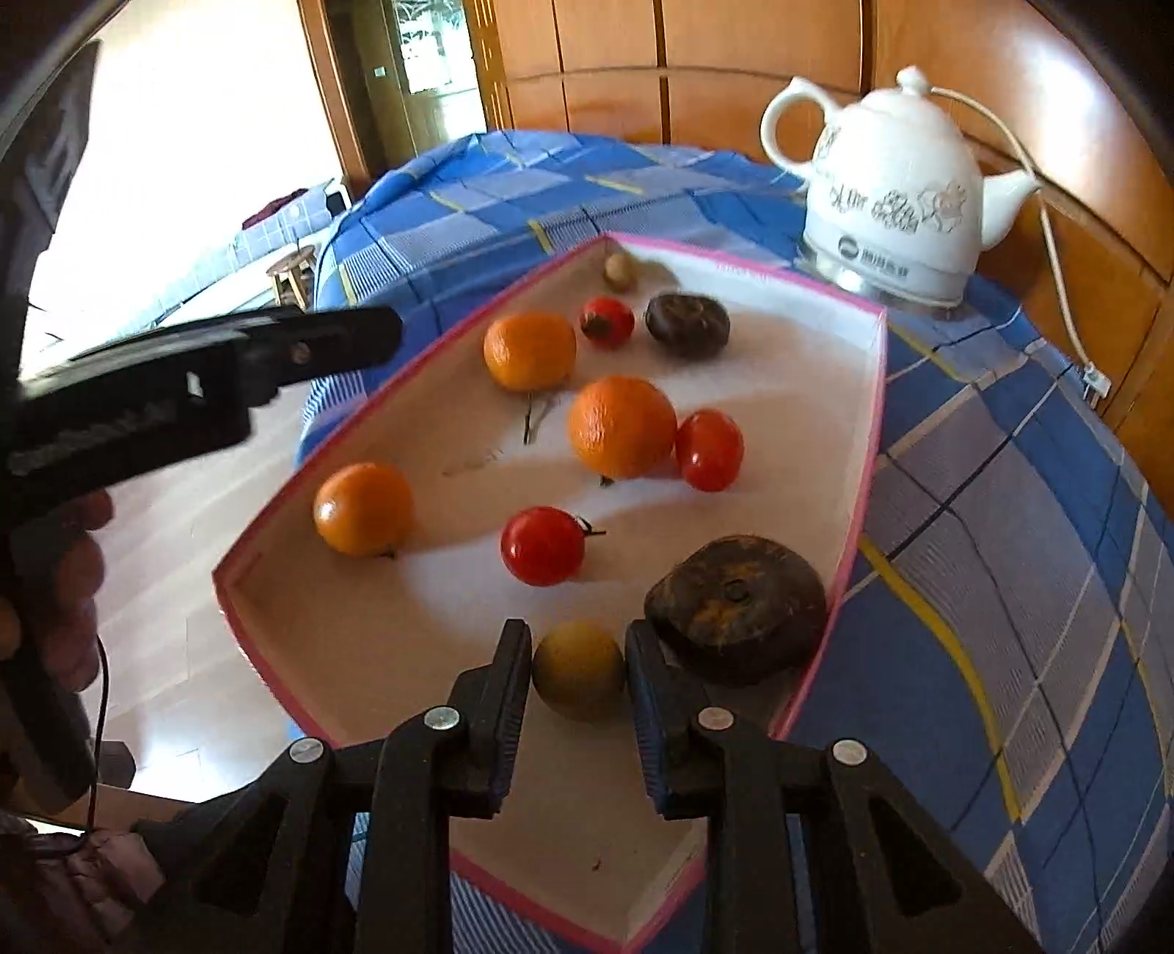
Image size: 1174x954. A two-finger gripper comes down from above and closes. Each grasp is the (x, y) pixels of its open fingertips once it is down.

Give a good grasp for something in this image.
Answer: [[469, 382], [601, 359]]

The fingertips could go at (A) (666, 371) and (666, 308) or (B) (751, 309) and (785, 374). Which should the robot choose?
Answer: A

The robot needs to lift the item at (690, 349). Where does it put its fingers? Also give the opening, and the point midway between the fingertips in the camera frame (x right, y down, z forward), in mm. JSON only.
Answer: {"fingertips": [[643, 319], [740, 354]], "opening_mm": 57, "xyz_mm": [58, -91, 215]}

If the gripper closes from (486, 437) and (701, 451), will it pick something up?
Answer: No

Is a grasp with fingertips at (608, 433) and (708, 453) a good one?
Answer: No

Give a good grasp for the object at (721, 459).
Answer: [[538, 478], [759, 434]]

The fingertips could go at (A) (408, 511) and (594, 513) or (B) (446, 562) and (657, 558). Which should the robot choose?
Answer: B

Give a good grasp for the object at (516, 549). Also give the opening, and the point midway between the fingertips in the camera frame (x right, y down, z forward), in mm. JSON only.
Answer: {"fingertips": [[480, 583], [617, 539]], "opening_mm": 48, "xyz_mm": [-10, 16, 149]}

